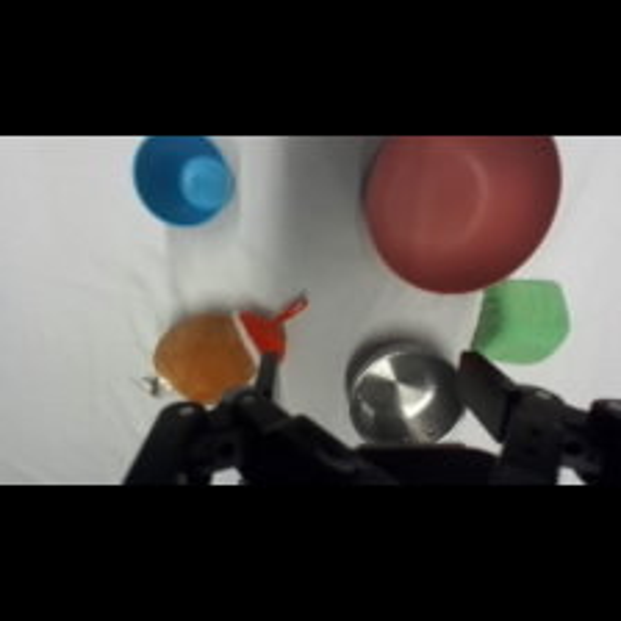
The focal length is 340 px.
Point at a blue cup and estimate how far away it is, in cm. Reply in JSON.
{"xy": [184, 178], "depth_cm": 35.0}
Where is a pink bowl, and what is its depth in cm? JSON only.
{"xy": [461, 209], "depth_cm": 36.4}
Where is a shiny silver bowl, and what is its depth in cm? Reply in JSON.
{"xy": [403, 395], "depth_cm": 41.6}
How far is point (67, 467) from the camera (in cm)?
46.2
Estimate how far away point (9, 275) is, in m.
0.381
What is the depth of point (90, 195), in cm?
35.6
